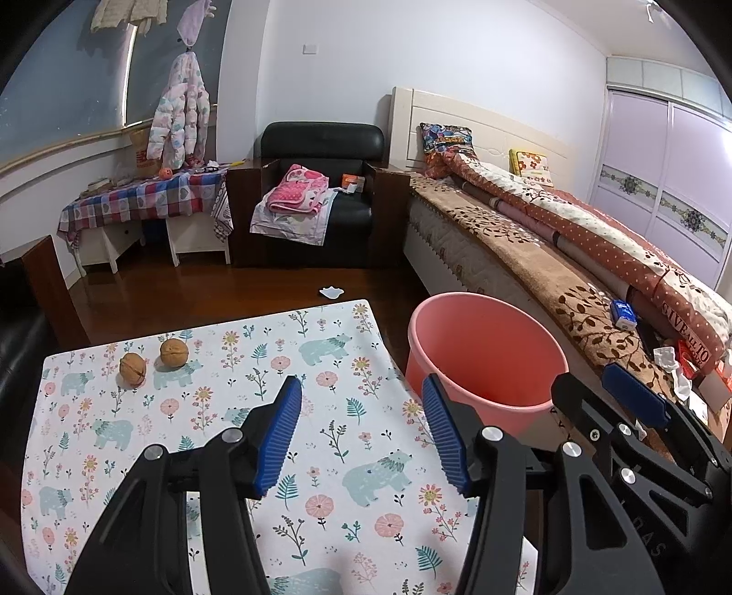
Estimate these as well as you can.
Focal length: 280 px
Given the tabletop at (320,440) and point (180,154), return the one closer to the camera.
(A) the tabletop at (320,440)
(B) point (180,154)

A

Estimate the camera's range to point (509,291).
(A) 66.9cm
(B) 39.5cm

A

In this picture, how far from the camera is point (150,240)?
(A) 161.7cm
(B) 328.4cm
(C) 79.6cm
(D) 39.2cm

A

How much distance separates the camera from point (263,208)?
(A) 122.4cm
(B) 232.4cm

A

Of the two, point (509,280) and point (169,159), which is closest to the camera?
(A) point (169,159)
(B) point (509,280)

B

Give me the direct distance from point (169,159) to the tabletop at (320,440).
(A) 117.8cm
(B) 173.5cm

B

